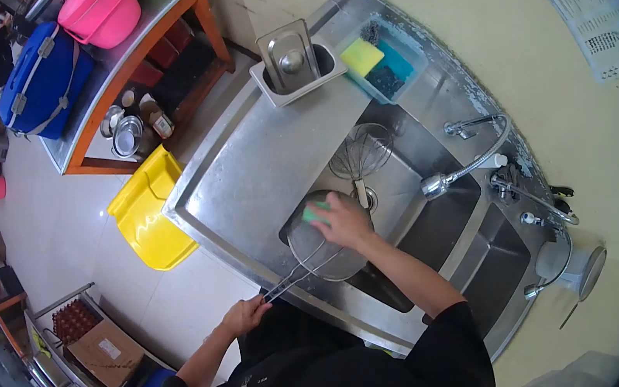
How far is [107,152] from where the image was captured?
3.086ft

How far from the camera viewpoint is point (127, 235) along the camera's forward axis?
751mm

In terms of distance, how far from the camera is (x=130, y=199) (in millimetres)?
755

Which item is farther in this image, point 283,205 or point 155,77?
point 155,77

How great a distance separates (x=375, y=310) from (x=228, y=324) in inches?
15.16

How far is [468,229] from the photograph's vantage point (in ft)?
1.987

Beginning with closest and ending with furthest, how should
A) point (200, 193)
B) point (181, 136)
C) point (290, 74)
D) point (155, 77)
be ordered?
point (290, 74)
point (200, 193)
point (155, 77)
point (181, 136)

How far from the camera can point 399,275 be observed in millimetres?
417

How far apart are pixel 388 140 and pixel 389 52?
1.098 feet

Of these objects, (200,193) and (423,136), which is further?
(423,136)

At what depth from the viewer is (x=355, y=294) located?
0.578m

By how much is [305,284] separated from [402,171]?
1.953ft

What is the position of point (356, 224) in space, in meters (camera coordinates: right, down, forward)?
(0.099, 0.067, 0.501)

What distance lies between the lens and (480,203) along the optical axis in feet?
2.003

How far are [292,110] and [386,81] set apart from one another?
0.258 metres

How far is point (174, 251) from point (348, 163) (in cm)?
74.7

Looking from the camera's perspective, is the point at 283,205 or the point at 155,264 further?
the point at 155,264

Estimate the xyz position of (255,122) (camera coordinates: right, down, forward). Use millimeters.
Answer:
(-126, -165, 529)

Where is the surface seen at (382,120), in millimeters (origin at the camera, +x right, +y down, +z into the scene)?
(259, -254, 786)

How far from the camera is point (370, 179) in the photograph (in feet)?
2.904

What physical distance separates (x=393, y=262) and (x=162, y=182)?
78.9 centimetres

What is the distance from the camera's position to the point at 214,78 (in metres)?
1.217

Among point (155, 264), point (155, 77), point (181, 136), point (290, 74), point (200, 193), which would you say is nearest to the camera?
point (290, 74)
